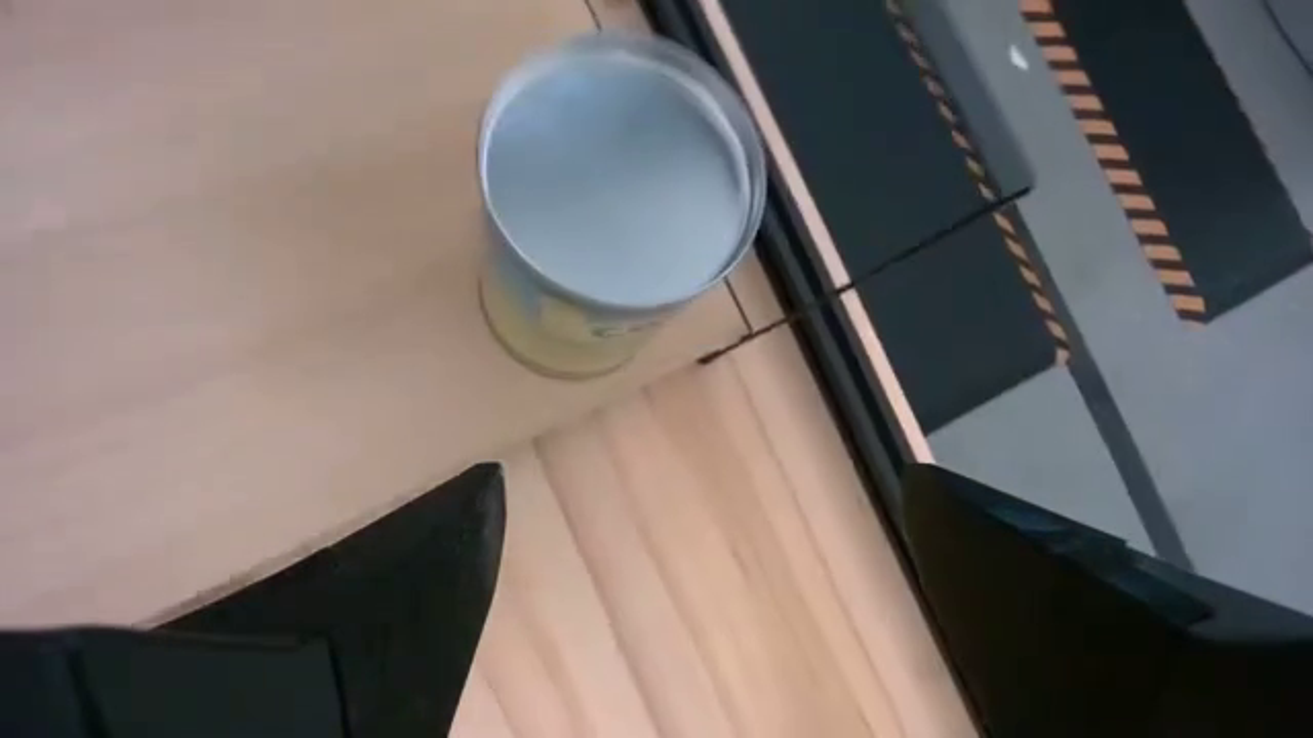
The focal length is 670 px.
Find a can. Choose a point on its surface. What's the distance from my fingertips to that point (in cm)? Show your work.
Where the fingertips would meet: pixel (713, 486), depth: about 10.9 cm
Can: pixel (622, 160), depth: about 15.7 cm
Ahead = object depth - fingertip depth = 15.7 - 10.9 = 4.8 cm
Right of the fingertips: about -1.7 cm
Down from the fingertips: about -6.9 cm
Total distance = sqrt(ahead^2 + right^2 + down^2) = sqrt(4.8^2 + (-1.7)^2 + (-6.9)^2) = 8.6 cm
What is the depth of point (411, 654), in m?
0.074
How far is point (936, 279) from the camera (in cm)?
138.1
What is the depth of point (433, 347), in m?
0.232
